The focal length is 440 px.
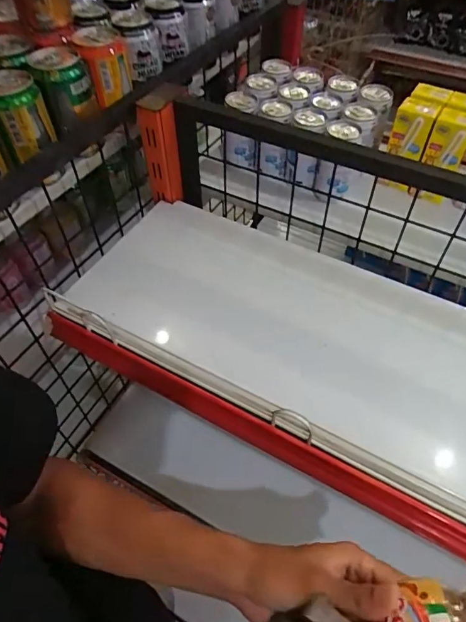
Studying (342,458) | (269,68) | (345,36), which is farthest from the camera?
(345,36)

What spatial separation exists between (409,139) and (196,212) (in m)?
0.309

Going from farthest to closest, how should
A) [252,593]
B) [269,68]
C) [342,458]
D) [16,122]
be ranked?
1. [269,68]
2. [16,122]
3. [342,458]
4. [252,593]

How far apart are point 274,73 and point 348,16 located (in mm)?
857

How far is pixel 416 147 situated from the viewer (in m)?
0.600

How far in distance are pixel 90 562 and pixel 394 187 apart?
2.042 feet

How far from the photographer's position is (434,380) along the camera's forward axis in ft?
1.502

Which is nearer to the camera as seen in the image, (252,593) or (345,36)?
(252,593)

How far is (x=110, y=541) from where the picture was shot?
1.299ft

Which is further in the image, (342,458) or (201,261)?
(201,261)

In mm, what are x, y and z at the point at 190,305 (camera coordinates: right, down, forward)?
(-52, -7, 540)

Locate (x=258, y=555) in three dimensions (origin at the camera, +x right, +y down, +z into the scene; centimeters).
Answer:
(2.0, 19.2, 34.2)

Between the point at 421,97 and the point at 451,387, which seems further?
the point at 421,97

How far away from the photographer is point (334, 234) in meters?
0.598

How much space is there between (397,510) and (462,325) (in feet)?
0.751

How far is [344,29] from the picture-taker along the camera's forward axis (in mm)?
1393

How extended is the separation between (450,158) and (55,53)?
0.513 meters

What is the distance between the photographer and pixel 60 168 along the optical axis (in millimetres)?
534

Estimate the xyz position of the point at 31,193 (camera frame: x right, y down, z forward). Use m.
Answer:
(-0.237, -0.139, 0.515)

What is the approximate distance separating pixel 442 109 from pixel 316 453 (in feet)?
1.622

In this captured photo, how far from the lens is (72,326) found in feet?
1.677

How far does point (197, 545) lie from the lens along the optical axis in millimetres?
365

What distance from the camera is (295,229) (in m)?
0.628
